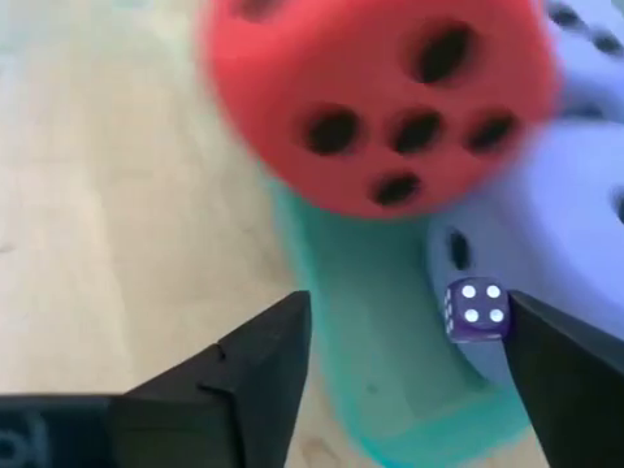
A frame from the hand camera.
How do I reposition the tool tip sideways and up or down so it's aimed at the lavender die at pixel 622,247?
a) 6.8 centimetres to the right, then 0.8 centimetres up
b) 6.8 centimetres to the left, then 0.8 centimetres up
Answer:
a)
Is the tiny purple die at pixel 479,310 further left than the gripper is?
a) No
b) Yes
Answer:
a)
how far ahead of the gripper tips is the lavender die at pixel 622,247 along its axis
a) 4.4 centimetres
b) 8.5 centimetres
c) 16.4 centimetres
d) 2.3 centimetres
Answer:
d)
